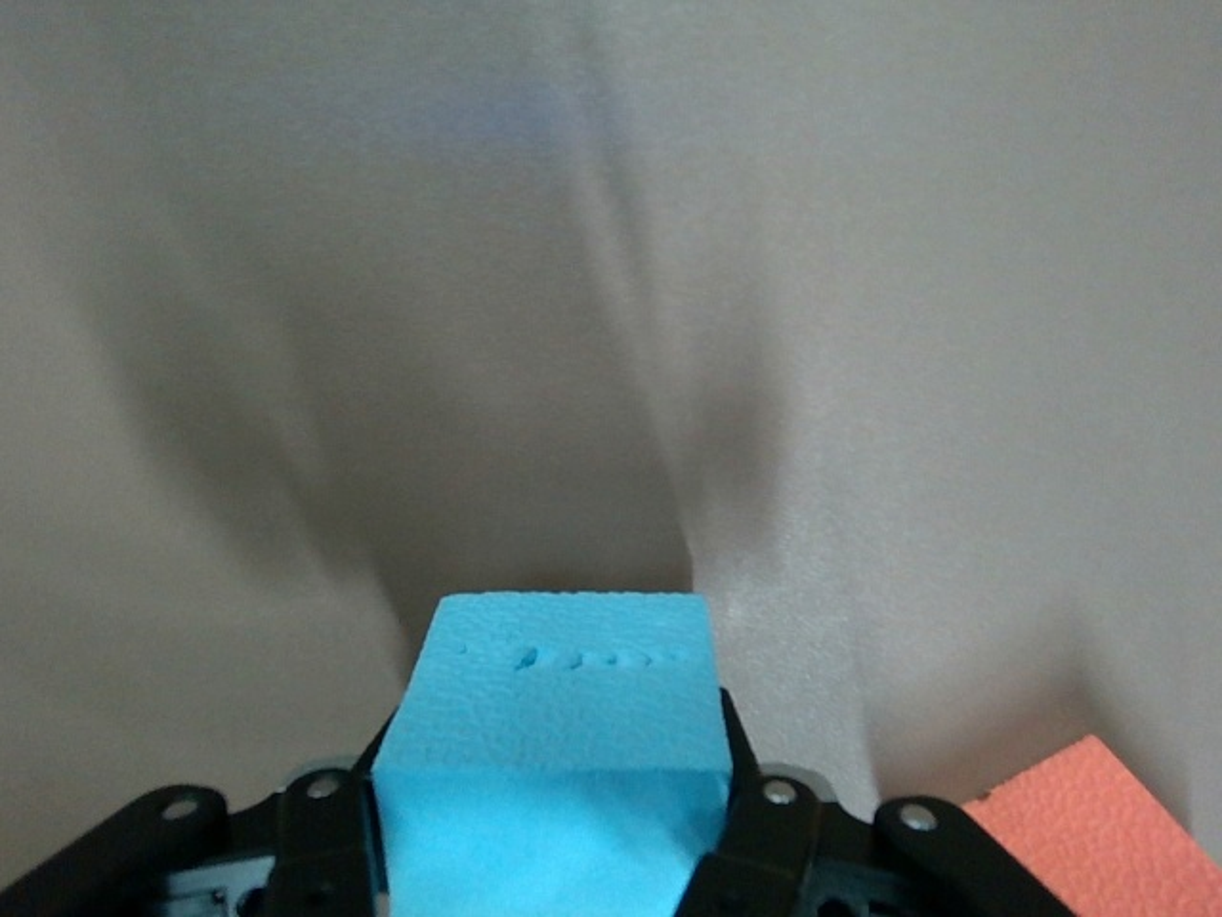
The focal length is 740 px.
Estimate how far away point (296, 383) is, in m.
0.160
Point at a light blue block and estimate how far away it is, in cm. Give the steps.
Location: (554, 763)
Edges: (379, 754), (728, 754)
Size in pixels = 728 - 379 = 349 px
Physical size ≈ 5.4 cm
Distance from the camera = focal length × physical size / size in pixels = 740 × 5.4 / 349 = 11.4 cm
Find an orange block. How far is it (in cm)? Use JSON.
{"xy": [1075, 816], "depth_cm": 17.3}
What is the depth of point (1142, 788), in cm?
16.9
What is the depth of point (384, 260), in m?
0.152
